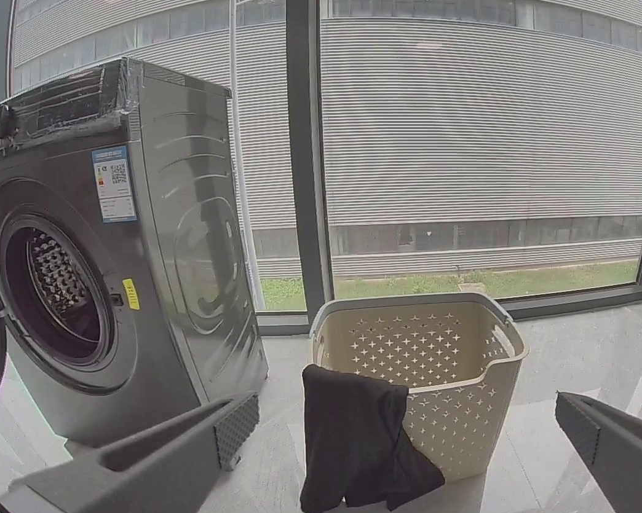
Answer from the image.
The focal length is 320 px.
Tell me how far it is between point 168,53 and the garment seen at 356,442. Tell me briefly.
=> That's roughly 125.5 cm.
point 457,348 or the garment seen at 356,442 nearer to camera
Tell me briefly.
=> Looks like the garment seen at 356,442.
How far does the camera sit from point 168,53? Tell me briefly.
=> Somewhere near 97.0 cm.
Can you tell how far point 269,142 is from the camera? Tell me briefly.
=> The depth is 102.1 cm.
